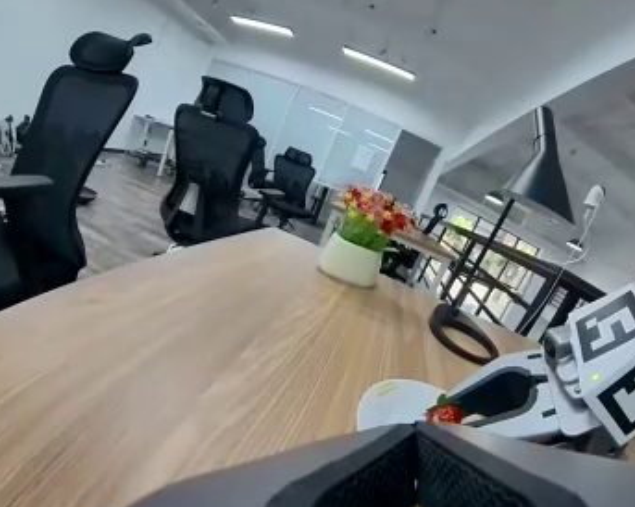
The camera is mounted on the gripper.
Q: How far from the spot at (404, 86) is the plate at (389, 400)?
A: It's about 236.7in.
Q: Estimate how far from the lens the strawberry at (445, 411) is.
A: I'd say 8.0in.
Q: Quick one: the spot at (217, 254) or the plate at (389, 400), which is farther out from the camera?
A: The spot at (217, 254), by depth.
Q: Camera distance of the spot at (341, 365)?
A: Roughly 11.7in from the viewpoint.
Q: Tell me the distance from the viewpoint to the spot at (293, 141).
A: Looks like 219.6in.
